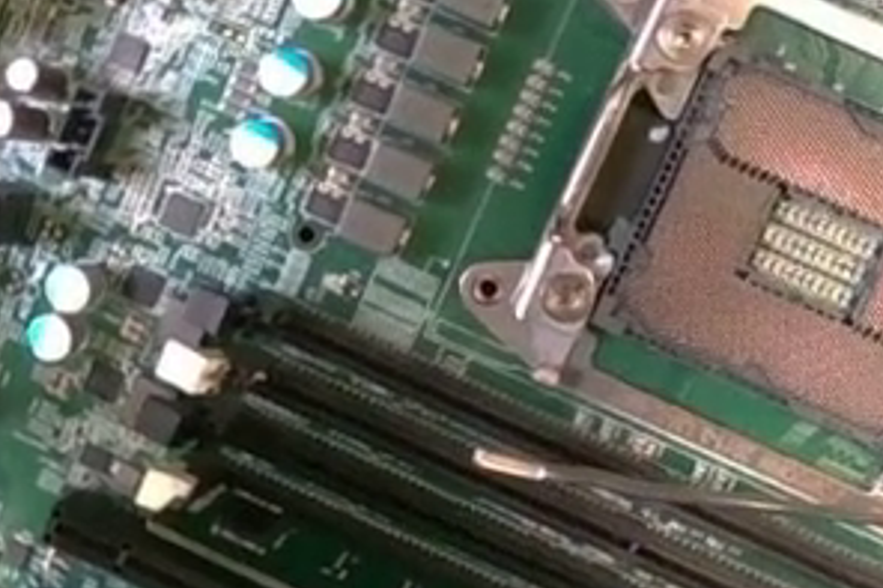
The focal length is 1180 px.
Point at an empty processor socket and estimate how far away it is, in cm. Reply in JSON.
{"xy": [815, 246], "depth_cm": 19.6}
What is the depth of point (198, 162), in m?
0.204
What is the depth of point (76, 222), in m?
0.207
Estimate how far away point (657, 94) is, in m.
0.195
